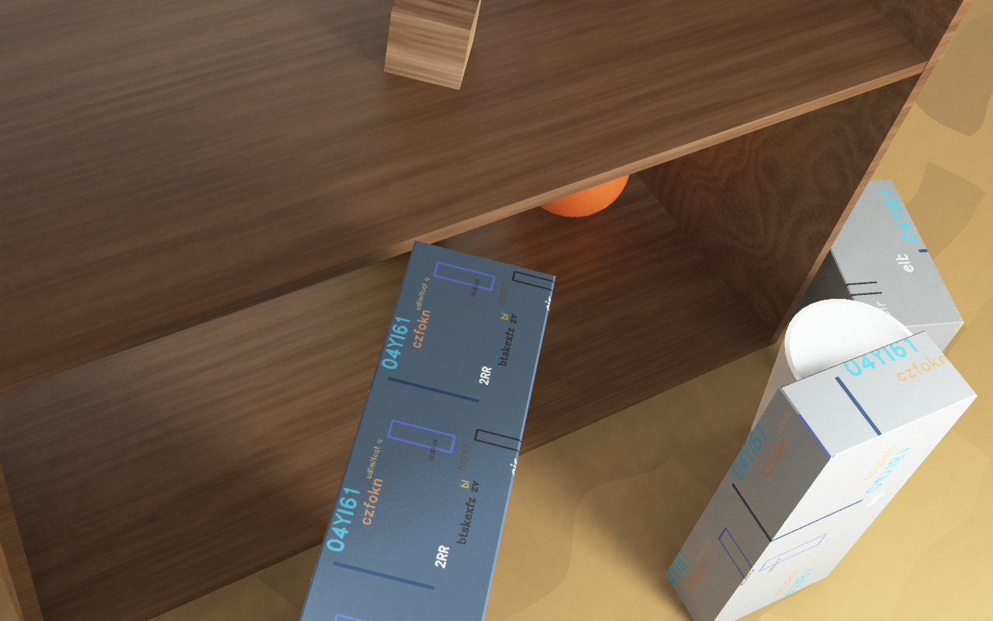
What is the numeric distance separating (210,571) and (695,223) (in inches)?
15.47

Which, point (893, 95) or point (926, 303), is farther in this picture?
point (926, 303)

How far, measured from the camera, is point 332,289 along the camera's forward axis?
31.72 inches

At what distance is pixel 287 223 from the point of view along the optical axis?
519mm

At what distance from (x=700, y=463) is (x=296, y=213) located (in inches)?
13.98

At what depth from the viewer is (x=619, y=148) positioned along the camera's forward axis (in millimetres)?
576

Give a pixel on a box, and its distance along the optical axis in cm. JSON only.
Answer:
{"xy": [817, 476], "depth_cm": 57.5}

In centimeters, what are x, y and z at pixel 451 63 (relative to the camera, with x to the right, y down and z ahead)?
(-2.0, -10.9, 57.1)

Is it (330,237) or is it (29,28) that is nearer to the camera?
(330,237)

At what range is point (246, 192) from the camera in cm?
52.5

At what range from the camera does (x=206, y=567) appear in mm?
683

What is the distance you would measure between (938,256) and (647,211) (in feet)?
0.706

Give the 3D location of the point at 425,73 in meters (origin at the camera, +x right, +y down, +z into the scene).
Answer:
(-0.032, -0.106, 0.578)

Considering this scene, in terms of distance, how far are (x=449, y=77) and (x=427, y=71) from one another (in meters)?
0.010

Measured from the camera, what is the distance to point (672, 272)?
0.861 metres

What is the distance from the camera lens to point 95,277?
1.602ft

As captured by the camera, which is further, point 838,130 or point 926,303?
point 926,303

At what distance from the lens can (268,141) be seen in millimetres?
544
